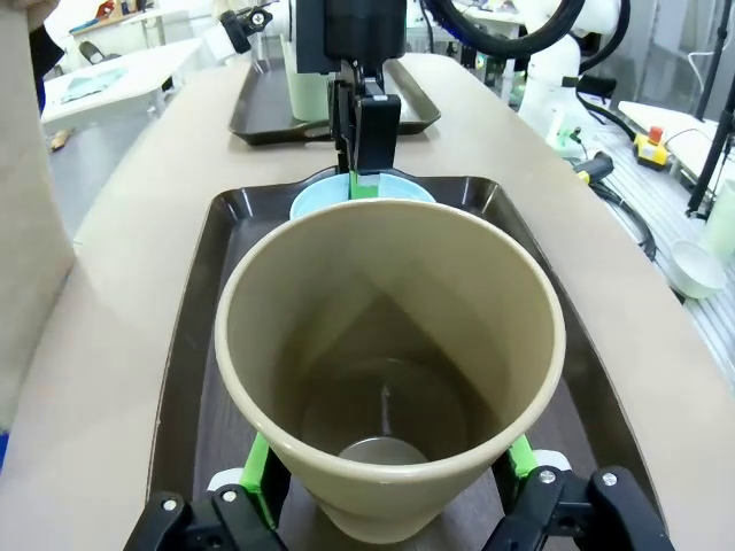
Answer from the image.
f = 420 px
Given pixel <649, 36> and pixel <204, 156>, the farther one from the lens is pixel <649, 36>.
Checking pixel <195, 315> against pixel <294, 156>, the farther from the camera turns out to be pixel <294, 156>.
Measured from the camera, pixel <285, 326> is 0.128 meters away.
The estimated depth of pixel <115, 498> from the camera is 0.203 meters.
